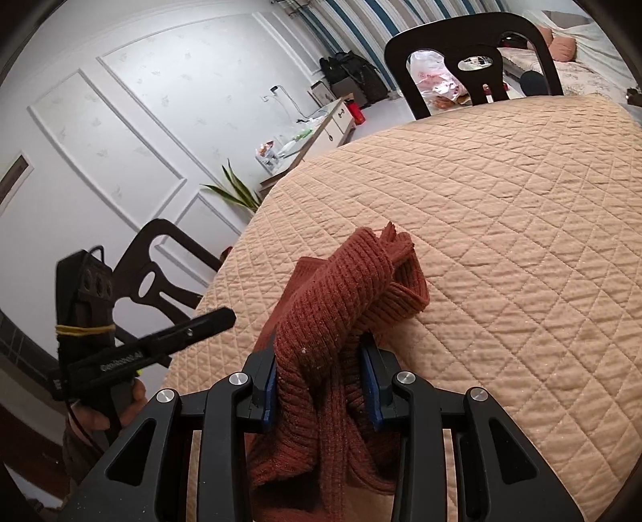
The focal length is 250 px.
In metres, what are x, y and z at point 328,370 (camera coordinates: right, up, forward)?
(0.004, -0.039, 0.090)

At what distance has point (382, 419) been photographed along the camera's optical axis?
6.4 centimetres

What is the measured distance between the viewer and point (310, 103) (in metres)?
2.490

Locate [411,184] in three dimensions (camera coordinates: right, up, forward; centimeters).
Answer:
(11.2, 10.3, 27.4)

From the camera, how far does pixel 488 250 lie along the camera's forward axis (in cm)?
16.6

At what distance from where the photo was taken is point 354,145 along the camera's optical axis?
0.443 meters

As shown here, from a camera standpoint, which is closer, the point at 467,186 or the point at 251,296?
the point at 467,186

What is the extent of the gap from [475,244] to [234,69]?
252.9 centimetres

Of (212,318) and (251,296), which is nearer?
(212,318)

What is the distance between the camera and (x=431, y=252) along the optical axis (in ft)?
0.658

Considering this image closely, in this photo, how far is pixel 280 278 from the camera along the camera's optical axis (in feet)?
1.025

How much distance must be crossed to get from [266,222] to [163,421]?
0.426 m

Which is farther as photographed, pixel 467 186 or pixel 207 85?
pixel 207 85

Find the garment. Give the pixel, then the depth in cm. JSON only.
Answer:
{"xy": [349, 289], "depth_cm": 9.5}

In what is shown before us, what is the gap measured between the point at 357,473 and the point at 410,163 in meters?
0.344

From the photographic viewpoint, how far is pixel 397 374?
3.04 inches

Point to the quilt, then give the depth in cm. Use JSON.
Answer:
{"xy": [522, 241], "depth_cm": 15.0}

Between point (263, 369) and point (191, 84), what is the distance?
7.079 ft

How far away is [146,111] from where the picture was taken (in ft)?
3.514
